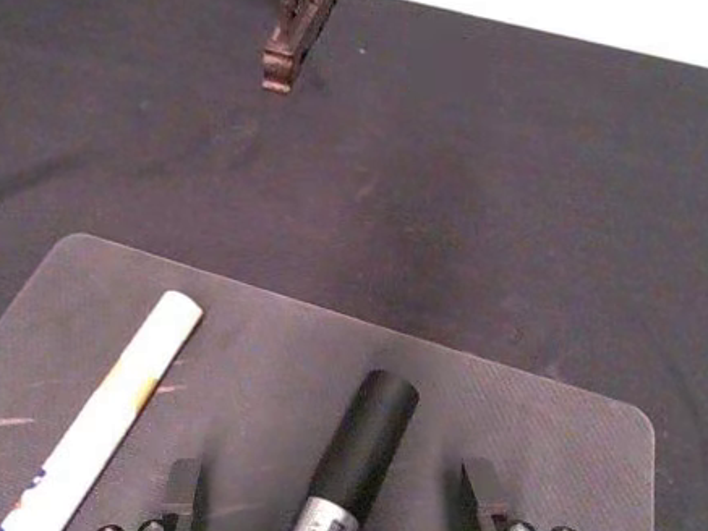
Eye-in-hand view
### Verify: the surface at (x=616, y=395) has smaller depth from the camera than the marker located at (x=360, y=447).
no

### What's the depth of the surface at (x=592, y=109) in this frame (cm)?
I'd estimate 31.4 centimeters.

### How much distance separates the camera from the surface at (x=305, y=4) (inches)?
Approximately 12.1 inches.

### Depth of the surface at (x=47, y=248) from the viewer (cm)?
Estimated at 24.0 centimeters.

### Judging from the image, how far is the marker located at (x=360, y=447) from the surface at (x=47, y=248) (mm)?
About 145 millimeters, straight-line.

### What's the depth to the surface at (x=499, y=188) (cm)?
I'd say 28.0 centimeters.

